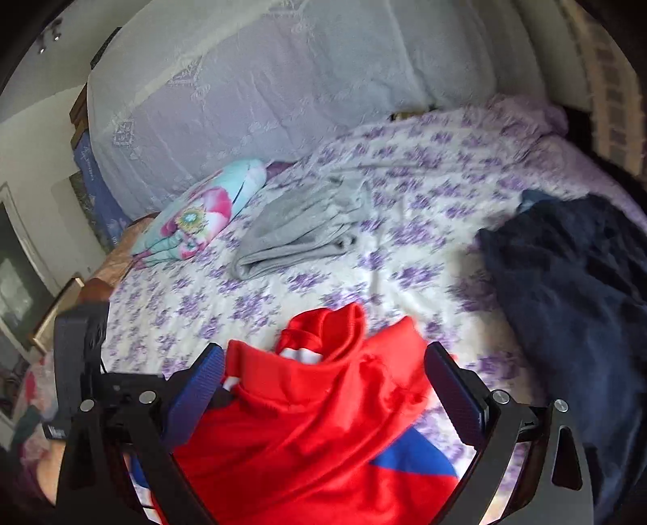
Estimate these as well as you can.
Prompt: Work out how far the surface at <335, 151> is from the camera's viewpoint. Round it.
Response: 66 centimeters

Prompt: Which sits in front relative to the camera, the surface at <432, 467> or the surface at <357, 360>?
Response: the surface at <432, 467>

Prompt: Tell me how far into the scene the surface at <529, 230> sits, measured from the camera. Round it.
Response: 22 centimeters

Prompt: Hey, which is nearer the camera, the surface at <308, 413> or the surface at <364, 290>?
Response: the surface at <308, 413>

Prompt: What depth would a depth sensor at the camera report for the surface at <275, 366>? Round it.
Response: 19 centimeters

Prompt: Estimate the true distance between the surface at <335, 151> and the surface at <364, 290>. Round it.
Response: 51 centimeters

